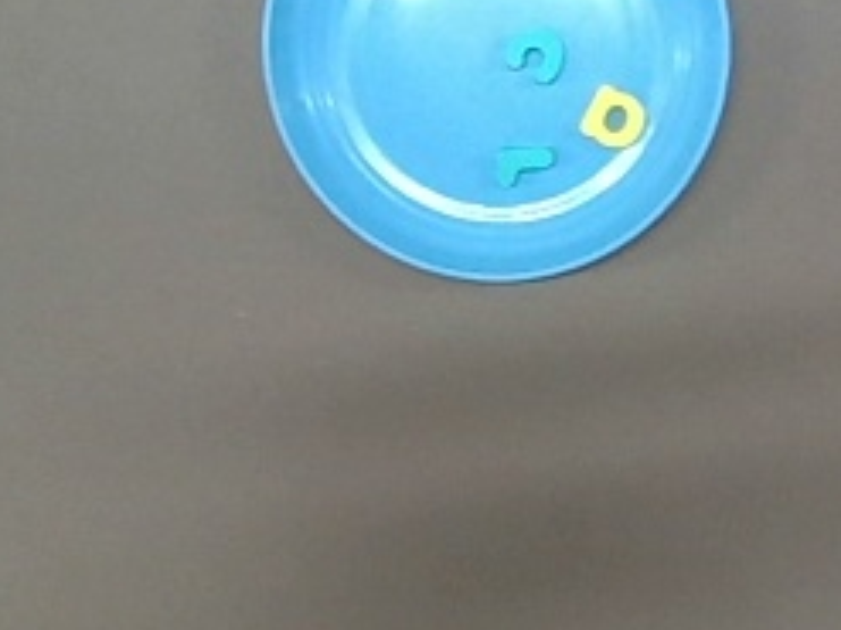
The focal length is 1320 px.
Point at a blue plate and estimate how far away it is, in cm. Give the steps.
Pixel: (498, 8)
Edge pixels: (267, 47), (730, 47)
Span in pixels = 730 - 267 = 463 px
True span ≈ 19.7 cm
Distance from the camera = focal length * true span / span in pixels = 1320 * 19.7 / 463 = 56.2 cm
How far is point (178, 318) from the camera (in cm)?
60.3
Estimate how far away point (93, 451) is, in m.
0.613
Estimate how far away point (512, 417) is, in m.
0.607
